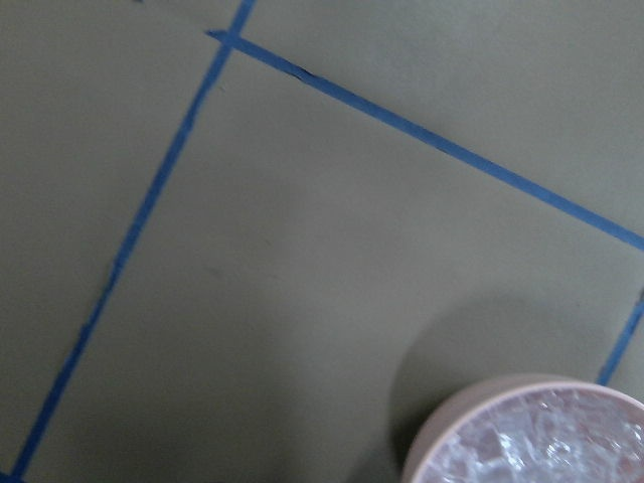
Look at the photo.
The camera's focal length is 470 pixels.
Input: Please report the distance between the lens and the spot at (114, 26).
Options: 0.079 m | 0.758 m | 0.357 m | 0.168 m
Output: 0.357 m
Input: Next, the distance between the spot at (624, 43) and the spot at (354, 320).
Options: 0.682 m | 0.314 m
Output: 0.314 m
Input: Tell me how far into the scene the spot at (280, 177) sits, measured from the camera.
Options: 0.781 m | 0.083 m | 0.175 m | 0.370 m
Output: 0.370 m
